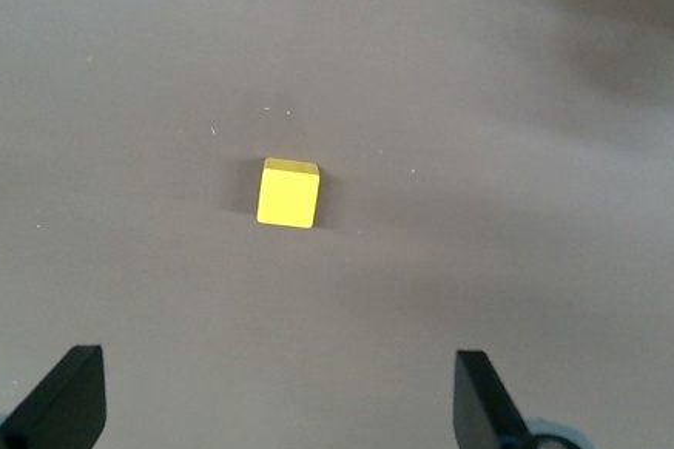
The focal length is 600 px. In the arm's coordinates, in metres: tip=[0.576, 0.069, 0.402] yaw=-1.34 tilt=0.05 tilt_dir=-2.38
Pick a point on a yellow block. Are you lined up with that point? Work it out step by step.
Yellow block: at (287, 193)
Going straight down, the gripper lands at: (298, 142)
Error right in the image ≈ -0.009 m
Error up in the image ≈ -0.038 m
Image right, in the arm's axes = (cos(yaw), sin(yaw)) = (cos(-1.34), sin(-1.34)) = (0.229, -0.973)
Image up, in the arm's axes = (-sin(yaw), cos(yaw)) = (0.973, 0.229)
Move = error right × image right + error up × image up = -0.009 × (0.229, -0.973) + (-0.038) × (0.973, 0.229) = (-0.039, 0.000) m
Goal = tip + move = (0.576, 0.069) + (-0.039, 0.000) = (0.537, 0.069) m
Distance to move = √((-0.039)² + 0.000²) = 0.039 m
Lined up (within 0.02 m)? 0.039 ≥ 0.02, so no
